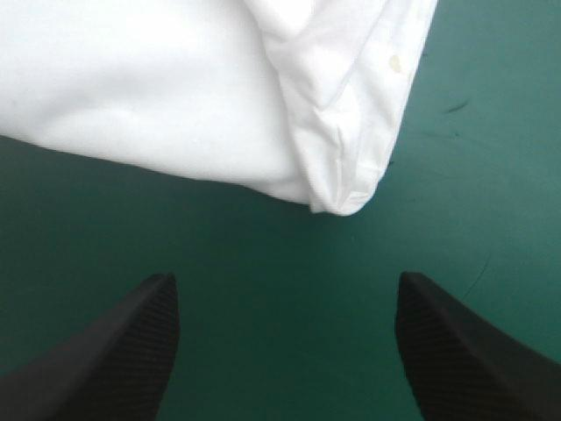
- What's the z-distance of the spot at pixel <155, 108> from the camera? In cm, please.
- The camera is 16.3 centimeters from the spot at pixel <155, 108>.
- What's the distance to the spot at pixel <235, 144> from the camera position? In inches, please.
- I'd estimate 6.5 inches.
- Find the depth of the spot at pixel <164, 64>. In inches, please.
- Close to 6.3 inches.
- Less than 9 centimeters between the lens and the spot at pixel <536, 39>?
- no
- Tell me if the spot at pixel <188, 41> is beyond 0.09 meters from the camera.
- yes
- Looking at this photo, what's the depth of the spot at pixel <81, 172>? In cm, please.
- The spot at pixel <81, 172> sits about 17.1 centimeters away.
